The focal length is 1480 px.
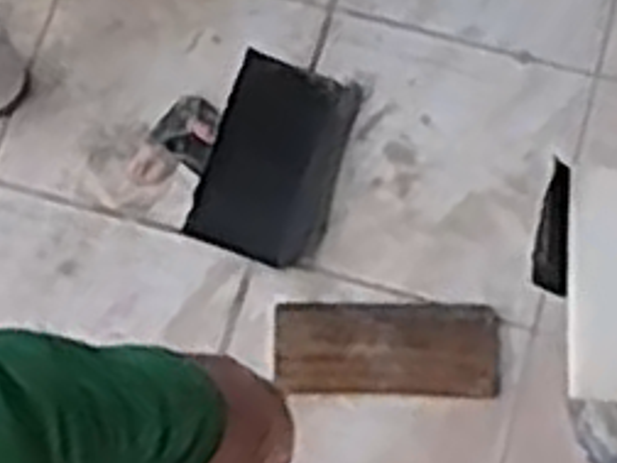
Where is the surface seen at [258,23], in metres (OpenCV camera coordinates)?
(-0.058, -0.241, 1.704)

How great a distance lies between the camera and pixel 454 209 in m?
1.638

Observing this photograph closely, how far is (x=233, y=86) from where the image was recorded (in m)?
1.686

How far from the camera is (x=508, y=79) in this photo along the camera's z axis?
1695 millimetres

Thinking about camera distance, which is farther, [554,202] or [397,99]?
[397,99]

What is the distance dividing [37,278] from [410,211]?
16.39 inches

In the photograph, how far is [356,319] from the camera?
1600 millimetres

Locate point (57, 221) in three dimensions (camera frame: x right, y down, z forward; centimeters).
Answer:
(-28.1, -1.1, 165.2)

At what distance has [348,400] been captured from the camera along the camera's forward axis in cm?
157.9

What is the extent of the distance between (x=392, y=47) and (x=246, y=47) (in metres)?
0.171

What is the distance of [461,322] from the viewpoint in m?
1.590

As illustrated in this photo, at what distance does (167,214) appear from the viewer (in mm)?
1651

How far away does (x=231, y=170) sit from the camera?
5.447 ft

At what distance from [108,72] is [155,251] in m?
0.225

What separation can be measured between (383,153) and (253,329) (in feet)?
0.807

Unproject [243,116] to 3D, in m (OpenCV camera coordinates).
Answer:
(-0.074, -0.131, 1.679)

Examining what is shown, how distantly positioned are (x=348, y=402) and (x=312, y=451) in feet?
0.213

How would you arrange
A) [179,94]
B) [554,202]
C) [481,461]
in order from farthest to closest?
[179,94]
[481,461]
[554,202]

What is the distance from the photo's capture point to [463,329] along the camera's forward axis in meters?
1.588

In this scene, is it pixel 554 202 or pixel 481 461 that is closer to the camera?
pixel 554 202

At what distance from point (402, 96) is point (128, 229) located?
13.60 inches

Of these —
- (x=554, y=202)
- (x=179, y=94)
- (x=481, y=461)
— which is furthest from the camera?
(x=179, y=94)

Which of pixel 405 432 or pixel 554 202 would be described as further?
pixel 405 432
